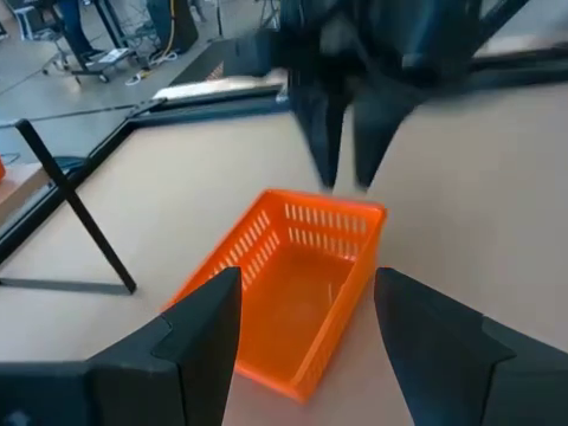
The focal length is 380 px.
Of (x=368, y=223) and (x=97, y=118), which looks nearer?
(x=368, y=223)

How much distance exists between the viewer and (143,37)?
4081 mm

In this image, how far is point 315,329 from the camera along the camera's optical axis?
11.33 inches

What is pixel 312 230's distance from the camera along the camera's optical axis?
0.329 metres

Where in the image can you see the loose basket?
(295, 284)

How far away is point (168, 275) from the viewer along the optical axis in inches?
14.62

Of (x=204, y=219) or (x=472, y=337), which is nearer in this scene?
(x=472, y=337)

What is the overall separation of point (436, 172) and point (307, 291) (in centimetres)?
18.9

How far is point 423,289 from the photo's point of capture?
0.090 meters

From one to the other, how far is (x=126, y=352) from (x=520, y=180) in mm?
386

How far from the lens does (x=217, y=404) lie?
8.0 cm

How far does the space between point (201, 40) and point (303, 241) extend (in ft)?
14.121

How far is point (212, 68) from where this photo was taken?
3358 millimetres

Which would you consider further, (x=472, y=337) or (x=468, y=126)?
(x=468, y=126)

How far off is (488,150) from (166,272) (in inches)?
13.81

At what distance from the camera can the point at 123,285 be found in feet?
1.223

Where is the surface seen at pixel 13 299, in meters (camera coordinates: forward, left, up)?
(0.396, 0.288, -0.093)

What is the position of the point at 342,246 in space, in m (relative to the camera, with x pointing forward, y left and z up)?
(0.324, -0.049, -0.028)
